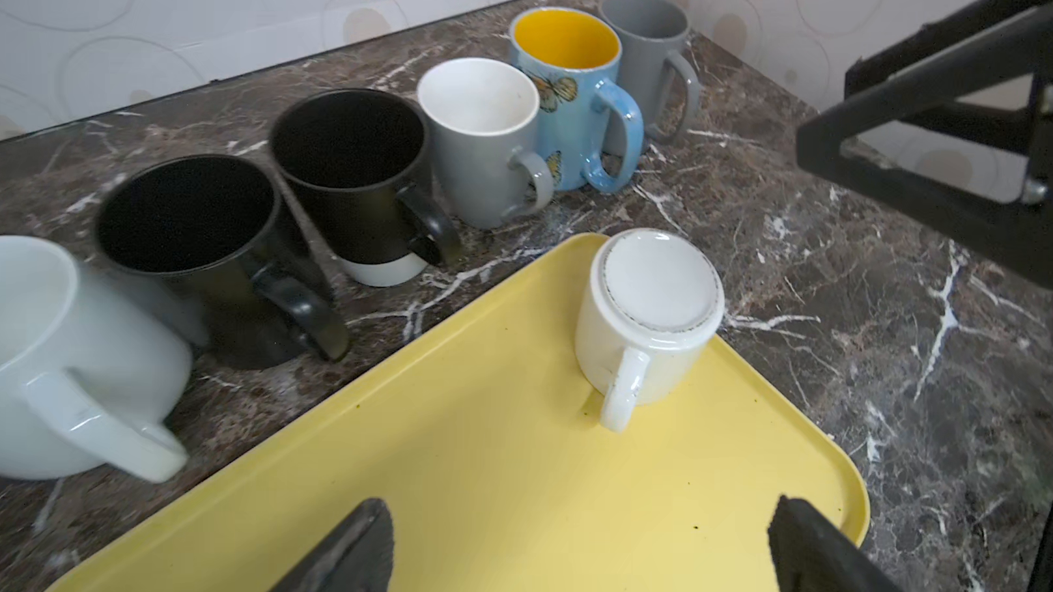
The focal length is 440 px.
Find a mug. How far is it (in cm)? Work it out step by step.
Pixel: (75, 367)
Edges: (73, 473), (79, 262)
Apparent span = √((79 − 73)² + (473 − 262)²) = 211 px
Physical span ≈ 10.5 cm
Distance = focal length × physical span ÷ apparent span = 440 × 10.5 ÷ 211 = 21.9 cm
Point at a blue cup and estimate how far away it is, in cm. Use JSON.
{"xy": [565, 47], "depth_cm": 37.1}
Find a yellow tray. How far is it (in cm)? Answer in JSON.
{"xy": [583, 541], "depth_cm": 25.1}
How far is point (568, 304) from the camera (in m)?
0.34
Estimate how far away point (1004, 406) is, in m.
0.34
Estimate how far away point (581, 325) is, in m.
0.29
